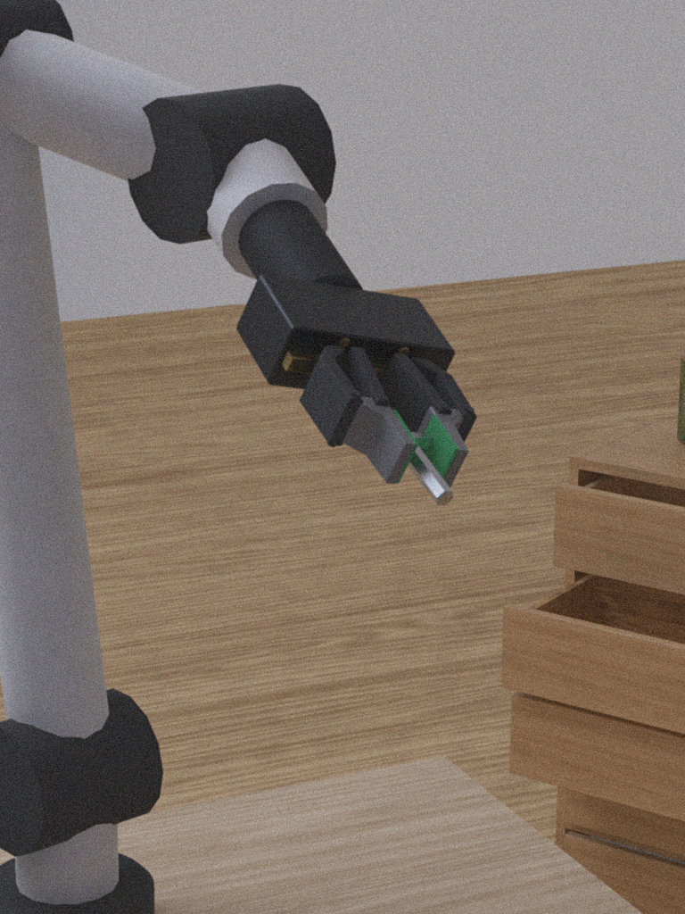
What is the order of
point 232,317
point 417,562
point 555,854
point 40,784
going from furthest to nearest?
point 232,317 → point 417,562 → point 555,854 → point 40,784

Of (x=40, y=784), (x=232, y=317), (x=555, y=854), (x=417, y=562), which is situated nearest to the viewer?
(x=40, y=784)

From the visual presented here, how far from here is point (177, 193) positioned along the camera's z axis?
1332mm

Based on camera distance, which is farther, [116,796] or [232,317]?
[232,317]

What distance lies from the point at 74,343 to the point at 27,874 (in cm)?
447.4

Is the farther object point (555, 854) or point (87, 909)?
point (555, 854)

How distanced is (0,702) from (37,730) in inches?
93.50

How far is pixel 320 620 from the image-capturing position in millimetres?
4106

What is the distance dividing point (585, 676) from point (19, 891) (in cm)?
141.4

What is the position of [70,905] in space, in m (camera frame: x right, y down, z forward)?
(-0.157, 0.260, 1.447)

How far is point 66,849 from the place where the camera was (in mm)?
1438

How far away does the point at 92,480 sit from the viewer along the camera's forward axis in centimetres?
483.6

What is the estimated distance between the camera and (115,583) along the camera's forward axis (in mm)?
4273

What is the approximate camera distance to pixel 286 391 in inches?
215.64

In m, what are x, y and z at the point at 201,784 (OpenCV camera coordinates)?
(-0.197, 0.456, 3.481)

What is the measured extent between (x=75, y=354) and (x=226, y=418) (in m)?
0.644

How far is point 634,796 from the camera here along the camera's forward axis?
9.285ft

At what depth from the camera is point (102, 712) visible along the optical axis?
1.439 metres

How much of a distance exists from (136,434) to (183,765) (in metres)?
1.688

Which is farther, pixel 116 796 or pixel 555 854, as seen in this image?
pixel 555 854

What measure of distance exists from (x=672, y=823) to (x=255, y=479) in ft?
6.541

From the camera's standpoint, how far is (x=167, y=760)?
355.6cm

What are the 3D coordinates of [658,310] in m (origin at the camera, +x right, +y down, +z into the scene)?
(0.791, -0.367, 6.246)
